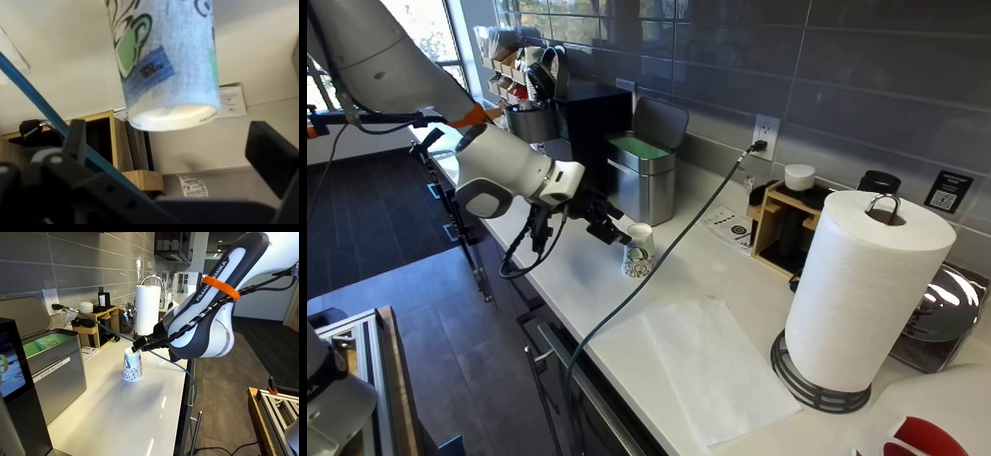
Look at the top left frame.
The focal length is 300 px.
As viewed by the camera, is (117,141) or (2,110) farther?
(117,141)

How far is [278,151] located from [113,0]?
159 millimetres

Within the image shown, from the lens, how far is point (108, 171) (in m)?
0.293

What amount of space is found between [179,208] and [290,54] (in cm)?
35.9

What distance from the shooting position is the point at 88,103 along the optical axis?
0.471 meters

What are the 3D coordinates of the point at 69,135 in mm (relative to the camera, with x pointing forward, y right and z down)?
(132, -36, 11)

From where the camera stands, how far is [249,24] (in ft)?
1.051

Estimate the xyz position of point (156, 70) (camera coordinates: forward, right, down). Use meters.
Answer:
(0.202, 0.004, -0.028)

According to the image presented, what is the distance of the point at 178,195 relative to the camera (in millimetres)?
563

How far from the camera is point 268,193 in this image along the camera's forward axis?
0.534 meters

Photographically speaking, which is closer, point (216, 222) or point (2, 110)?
point (216, 222)

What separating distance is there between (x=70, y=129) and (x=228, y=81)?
1.167 feet

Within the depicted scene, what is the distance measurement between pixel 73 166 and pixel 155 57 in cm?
11.4

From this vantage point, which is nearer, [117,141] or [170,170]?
[117,141]

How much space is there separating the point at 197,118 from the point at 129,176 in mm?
267

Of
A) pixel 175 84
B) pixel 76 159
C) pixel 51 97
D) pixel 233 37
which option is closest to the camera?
pixel 76 159

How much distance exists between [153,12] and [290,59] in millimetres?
269

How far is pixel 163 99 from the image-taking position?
0.655ft

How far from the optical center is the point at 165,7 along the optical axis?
0.207 m

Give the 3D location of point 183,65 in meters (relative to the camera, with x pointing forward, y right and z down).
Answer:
(0.201, 0.022, -0.031)

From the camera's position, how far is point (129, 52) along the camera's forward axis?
213 millimetres

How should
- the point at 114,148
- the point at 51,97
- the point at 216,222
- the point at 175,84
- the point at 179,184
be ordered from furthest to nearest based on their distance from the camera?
the point at 179,184 > the point at 114,148 > the point at 51,97 > the point at 175,84 > the point at 216,222

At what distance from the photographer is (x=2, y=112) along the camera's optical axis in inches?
18.24
